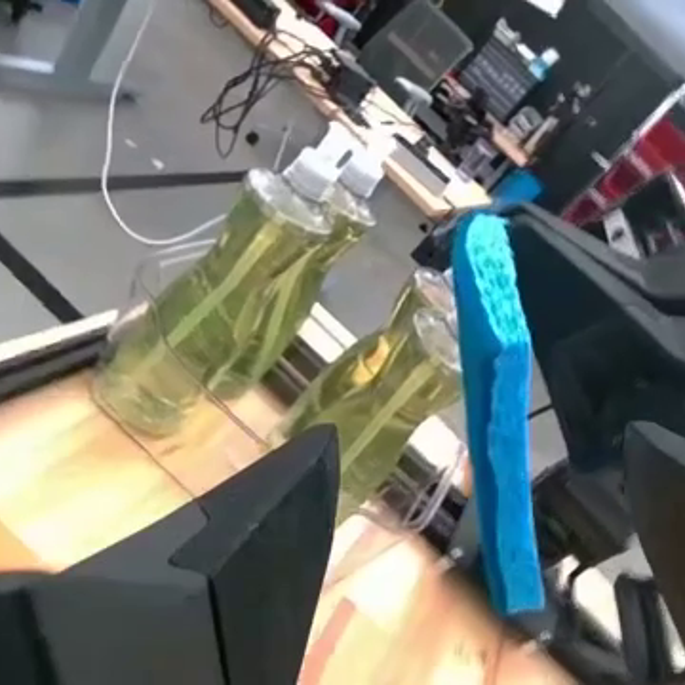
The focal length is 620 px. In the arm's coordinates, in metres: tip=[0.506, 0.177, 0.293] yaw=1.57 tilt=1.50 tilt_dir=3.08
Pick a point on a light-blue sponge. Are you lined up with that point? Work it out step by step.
Light-blue sponge: at (495, 343)
Where the gripper would land if lowered straight down: below the picture
Gap right in the picture ≈ -0.004 m
Gap up in the picture ≈ 0.027 m
Picture right, in the arm's axes = (cos(yaw), sin(yaw)) = (cos(1.57), sin(1.57)) = (0.001, 1.000)
Picture up, in the arm's axes = (-sin(yaw), cos(yaw)) = (-1.000, 0.001)
Move = gap right · picture right + gap up · picture up = -0.004 · (0.001, 1.000) + 0.027 · (-1.000, 0.001) = (-0.027, -0.004) m
Target = tip + move = (0.506, 0.177) + (-0.027, -0.004) = (0.479, 0.173) m
Length of the move = √((-0.027)² + (-0.004)²) = 0.027 m
Lined up (within 0.02 m)? 0.027 ≥ 0.02, so no
